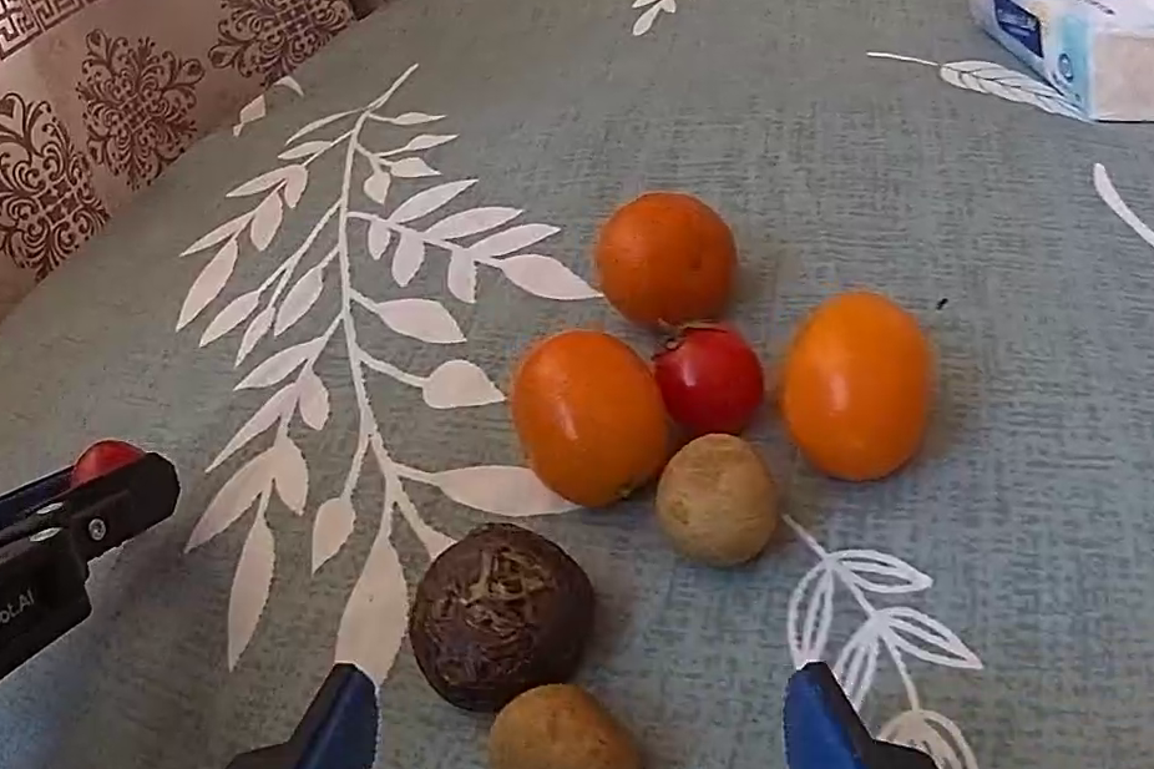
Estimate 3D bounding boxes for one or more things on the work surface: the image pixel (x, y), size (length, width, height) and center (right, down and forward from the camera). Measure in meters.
1. small brown potato: [717, 499]; [0.023, 0.022, 0.022]; [0.030, 0.027, 0.156] m
2. orange fruit: [856, 389]; [0.034, 0.031, 0.030]; [0.063, 0.004, 0.162] m
3. orange fruit: [590, 419]; [0.032, 0.032, 0.030]; [0.004, 0.011, 0.175] m

